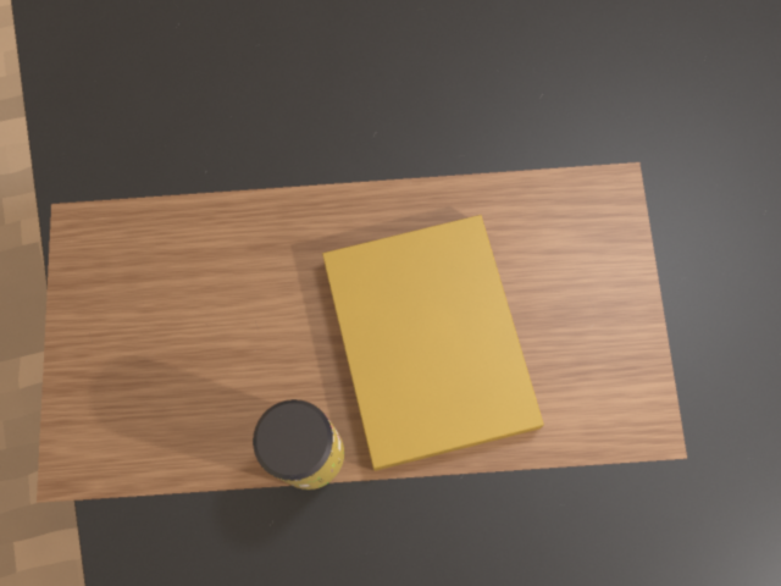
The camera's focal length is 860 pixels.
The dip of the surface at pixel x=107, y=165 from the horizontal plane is 0 deg.
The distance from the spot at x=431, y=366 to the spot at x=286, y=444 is 17.3 cm.
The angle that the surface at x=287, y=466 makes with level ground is 0 deg.
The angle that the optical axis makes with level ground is 74 deg.
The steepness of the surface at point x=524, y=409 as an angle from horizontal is 0 deg.
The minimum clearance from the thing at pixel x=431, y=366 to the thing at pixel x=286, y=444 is 2.3 cm.
